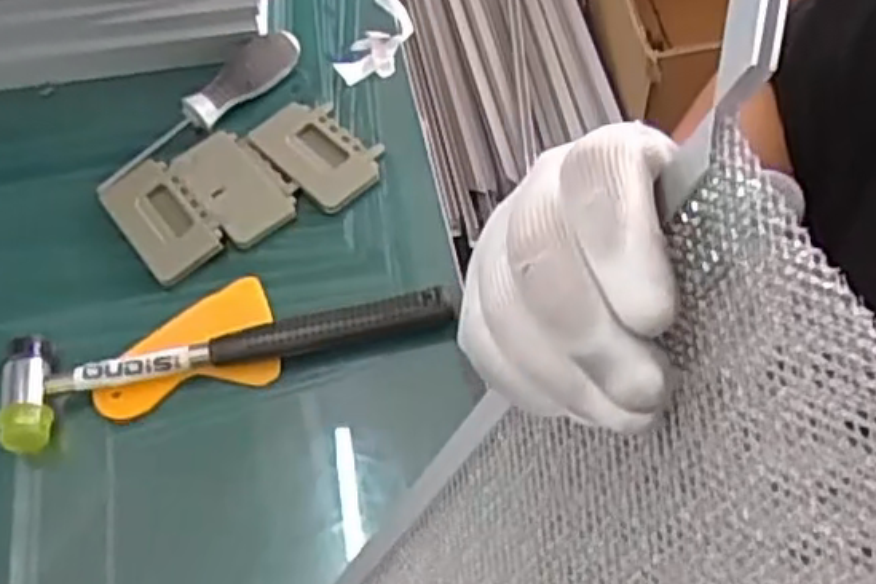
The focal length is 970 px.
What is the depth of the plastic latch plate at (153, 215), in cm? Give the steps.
Edges: (125, 172), (197, 269)
Real size: about 7.3 cm
Size in pixels = sqrt((197 - 125)^2 + (269 - 172)^2) = 121 px
Depth = focal length * real size / size in pixels = 970 * 7.3 / 121 = 58.5 cm
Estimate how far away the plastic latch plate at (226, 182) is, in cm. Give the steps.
Edges: (198, 142), (277, 231)
Real size: about 7.4 cm
Size in pixels = sqrt((277 - 198)^2 + (231 - 142)^2) = 119 px
Depth = focal length * real size / size in pixels = 970 * 7.4 / 119 = 60.3 cm
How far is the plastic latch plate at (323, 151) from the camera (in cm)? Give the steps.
Edges: (276, 112), (365, 193)
Real size: about 7.7 cm
Size in pixels = sqrt((365 - 276)^2 + (193 - 112)^2) = 120 px
Depth = focal length * real size / size in pixels = 970 * 7.7 / 120 = 62.2 cm
